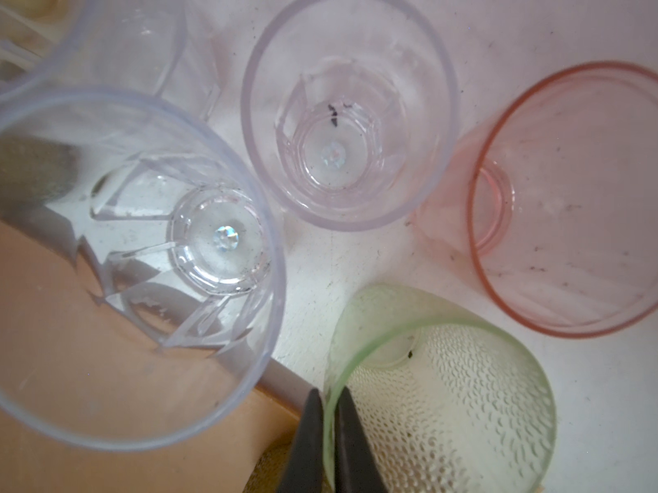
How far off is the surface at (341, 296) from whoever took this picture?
160 millimetres
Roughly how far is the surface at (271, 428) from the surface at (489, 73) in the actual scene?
224 millimetres
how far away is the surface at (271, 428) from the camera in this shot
165 millimetres
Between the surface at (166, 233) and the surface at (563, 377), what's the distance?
248 millimetres
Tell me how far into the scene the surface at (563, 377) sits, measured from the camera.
172 millimetres
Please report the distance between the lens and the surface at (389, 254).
158 millimetres
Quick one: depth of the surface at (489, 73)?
147 millimetres
